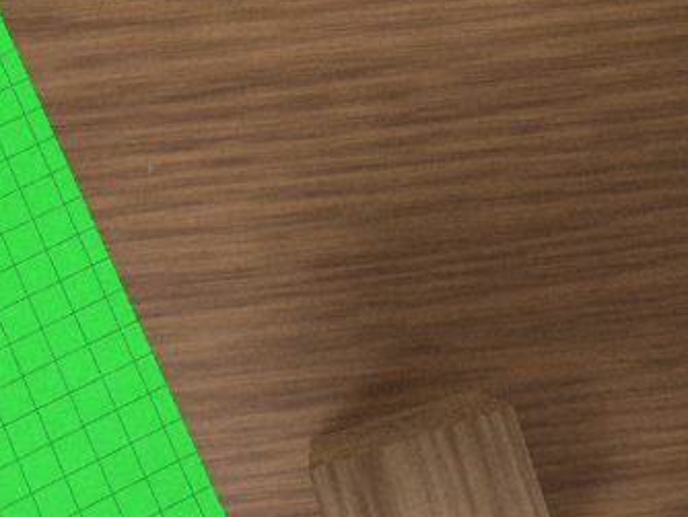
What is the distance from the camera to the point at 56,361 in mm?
190

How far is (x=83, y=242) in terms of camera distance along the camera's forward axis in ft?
0.629

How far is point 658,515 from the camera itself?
19.2 centimetres

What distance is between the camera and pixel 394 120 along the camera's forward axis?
196mm

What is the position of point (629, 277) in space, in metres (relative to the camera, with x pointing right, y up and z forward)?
(0.066, -0.004, 0.195)

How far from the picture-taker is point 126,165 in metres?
0.193

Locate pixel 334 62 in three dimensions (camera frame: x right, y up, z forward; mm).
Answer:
(-2, 47, 197)

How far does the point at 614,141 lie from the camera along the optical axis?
0.198 meters

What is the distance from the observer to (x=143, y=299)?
19.1 centimetres

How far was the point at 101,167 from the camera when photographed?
19.3 cm

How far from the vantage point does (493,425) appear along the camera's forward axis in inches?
6.05
